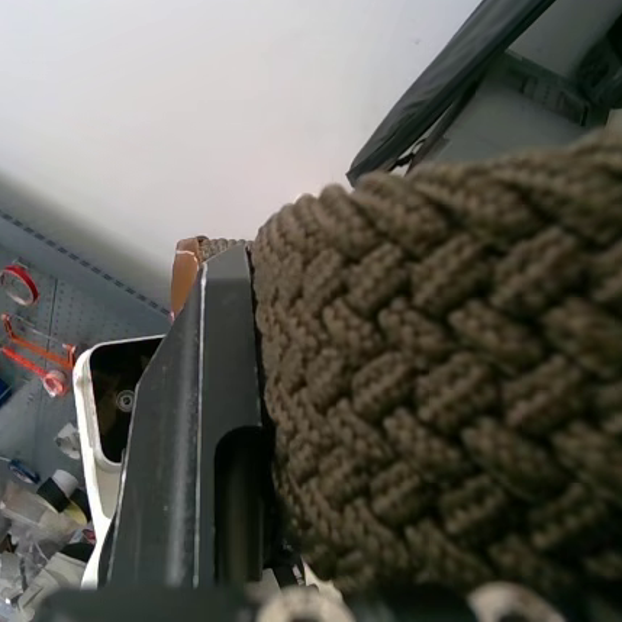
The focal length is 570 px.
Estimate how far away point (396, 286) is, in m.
0.065
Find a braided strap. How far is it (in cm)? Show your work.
Location: (483, 331)
Opposite edges: (475, 164), (520, 580)
Span in pixels = √((520 - 475)² + (580 - 164)²) = 418 px
Physical span ≈ 4.4 cm
Distance from the camera = focal length · physical span / span in pixels = 570 · 4.4 / 418 = 6.0 cm
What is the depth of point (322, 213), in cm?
6.6
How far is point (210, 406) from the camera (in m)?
0.064
